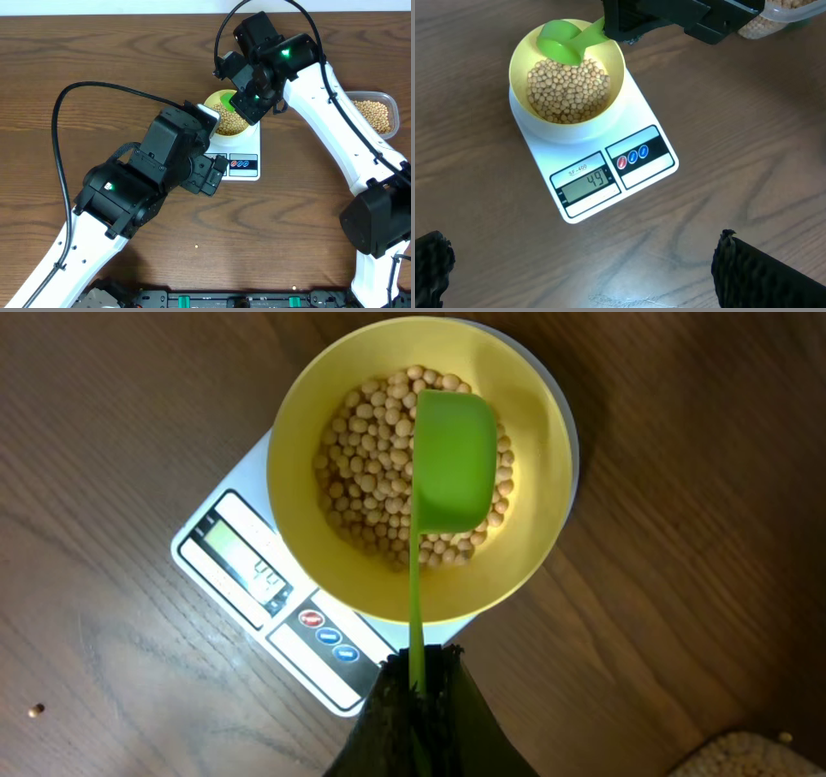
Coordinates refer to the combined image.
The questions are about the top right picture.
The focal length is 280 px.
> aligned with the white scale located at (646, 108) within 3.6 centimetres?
no
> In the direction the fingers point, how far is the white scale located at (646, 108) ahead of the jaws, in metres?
0.257 metres
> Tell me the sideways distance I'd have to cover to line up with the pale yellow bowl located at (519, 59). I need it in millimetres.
left by 70 millimetres
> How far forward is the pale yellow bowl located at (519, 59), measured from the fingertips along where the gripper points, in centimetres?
24.0 centimetres
